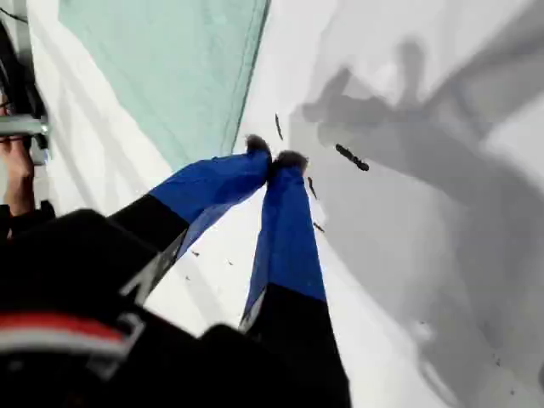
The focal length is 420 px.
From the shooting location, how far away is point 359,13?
0.481 ft

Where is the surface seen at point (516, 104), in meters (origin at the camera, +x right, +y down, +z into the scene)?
(0.068, -0.027, 0.117)

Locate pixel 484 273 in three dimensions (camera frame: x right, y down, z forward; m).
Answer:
(0.071, 0.023, 0.139)

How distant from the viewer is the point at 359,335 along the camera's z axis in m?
0.20

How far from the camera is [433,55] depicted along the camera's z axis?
131 mm

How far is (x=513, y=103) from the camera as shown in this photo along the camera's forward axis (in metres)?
0.12

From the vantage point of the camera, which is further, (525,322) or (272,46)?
(272,46)

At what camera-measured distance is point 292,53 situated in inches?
7.01

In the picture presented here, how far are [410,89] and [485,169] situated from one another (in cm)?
3.6

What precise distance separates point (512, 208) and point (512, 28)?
0.167ft

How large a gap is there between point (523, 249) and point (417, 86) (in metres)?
0.06

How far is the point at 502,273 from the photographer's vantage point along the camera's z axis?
13.4 centimetres

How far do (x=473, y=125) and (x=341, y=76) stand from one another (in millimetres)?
54

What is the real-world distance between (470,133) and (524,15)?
0.03 meters

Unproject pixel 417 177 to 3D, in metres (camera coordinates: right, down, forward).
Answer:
(0.052, -0.009, 0.147)

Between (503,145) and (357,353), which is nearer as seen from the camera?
(503,145)

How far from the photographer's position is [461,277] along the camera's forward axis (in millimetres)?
145

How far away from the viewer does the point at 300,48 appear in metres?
0.17

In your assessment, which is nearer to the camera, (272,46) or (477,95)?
(477,95)

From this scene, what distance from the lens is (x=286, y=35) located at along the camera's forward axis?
0.18m

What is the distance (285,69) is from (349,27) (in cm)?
4.0
